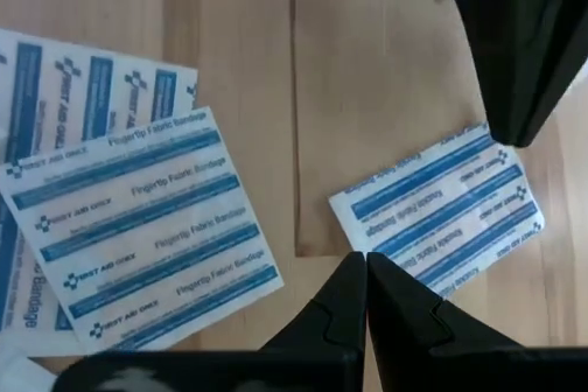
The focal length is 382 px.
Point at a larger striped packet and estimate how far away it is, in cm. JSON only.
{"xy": [141, 228], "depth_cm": 11.4}
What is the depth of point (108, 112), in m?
0.113
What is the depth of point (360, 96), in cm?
14.8
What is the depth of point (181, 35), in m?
0.124
